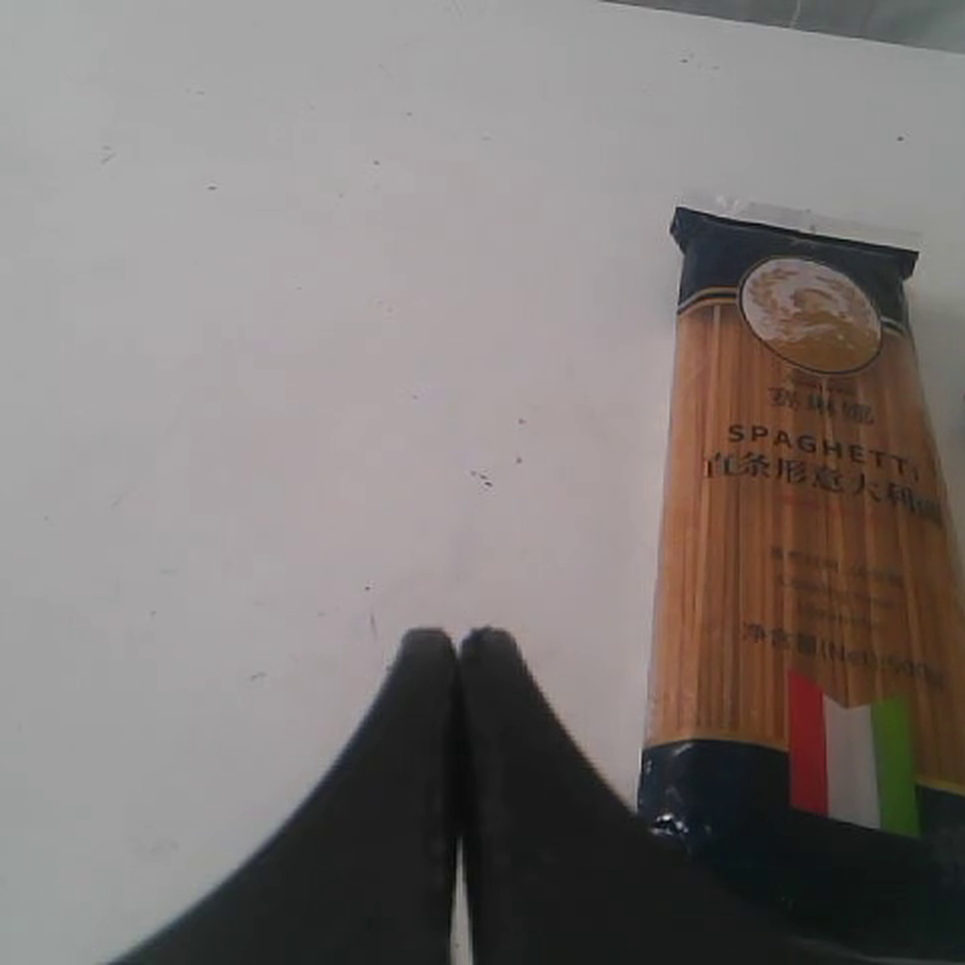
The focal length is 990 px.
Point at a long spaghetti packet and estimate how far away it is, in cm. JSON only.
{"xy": [819, 758], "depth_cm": 23.6}
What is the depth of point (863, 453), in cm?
31.1
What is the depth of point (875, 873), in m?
0.220
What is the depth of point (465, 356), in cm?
37.8
